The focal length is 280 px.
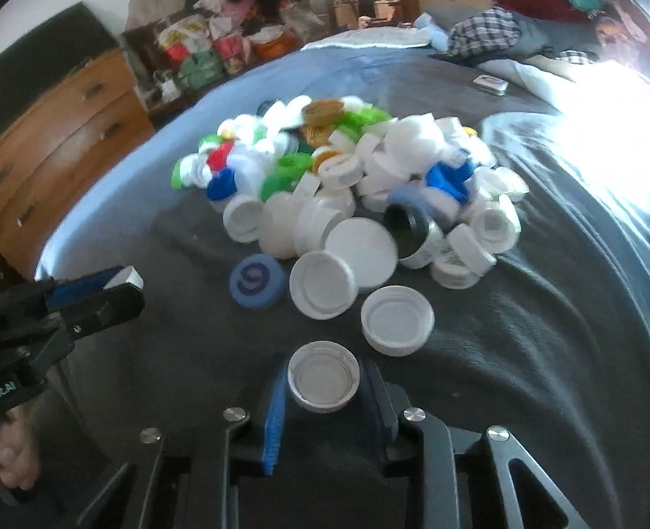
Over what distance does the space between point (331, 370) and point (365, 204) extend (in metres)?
0.114

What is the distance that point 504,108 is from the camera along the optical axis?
311 millimetres

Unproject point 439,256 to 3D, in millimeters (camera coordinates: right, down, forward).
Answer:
(60, -5, 139)

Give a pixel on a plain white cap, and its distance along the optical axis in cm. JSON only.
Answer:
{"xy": [323, 376], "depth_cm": 10.4}

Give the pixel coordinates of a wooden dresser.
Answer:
(48,149)

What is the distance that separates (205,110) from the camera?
0.434 metres

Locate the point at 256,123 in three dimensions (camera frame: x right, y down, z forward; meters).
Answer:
(-0.069, -0.146, 0.259)

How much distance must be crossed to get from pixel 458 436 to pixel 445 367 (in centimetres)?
5.1

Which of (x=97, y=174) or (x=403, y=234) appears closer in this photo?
(x=403, y=234)

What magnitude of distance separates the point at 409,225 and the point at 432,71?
0.514 meters

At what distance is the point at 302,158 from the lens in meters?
0.206

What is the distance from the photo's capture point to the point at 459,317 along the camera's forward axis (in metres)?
0.126

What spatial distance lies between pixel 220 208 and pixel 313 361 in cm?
15.0

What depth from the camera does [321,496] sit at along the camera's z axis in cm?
8.5

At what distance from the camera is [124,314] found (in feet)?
0.379

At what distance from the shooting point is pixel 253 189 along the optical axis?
18.4 centimetres

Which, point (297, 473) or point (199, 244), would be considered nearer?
point (297, 473)

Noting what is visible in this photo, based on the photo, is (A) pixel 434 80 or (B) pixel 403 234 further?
(A) pixel 434 80

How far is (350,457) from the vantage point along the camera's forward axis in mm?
94
